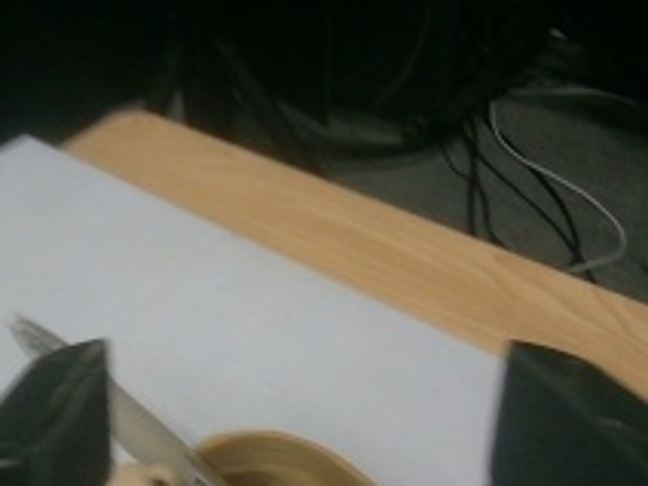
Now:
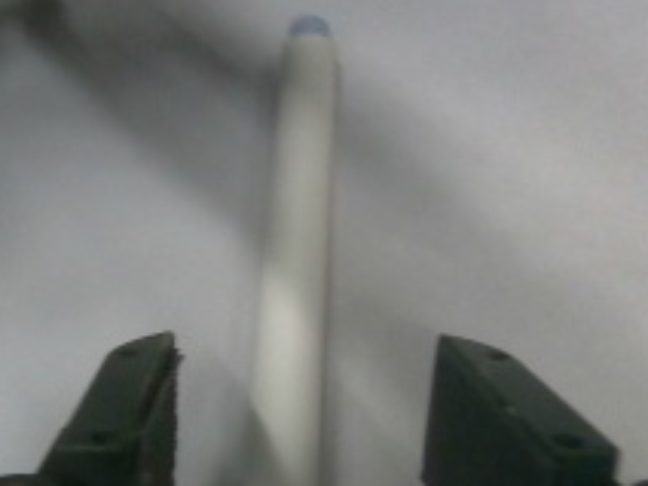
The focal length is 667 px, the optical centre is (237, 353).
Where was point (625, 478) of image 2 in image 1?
on the gripper
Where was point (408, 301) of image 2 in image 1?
out of view
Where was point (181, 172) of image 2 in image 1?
out of view
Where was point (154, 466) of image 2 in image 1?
on the gripper
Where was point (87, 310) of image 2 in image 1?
out of view
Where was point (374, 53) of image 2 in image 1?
out of view
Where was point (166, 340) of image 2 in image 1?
on the gripper
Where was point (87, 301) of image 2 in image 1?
out of view
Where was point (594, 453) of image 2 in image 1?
on the gripper
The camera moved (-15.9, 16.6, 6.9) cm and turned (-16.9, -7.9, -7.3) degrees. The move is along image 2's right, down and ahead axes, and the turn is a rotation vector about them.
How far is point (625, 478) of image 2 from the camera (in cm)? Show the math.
Match in image 1: it moves with the camera, so can't triangulate
Depth ≈ 11.2 cm
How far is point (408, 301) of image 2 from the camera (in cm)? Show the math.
Match in image 1: out of view, so can't triangulate
Depth ≈ 13.2 cm
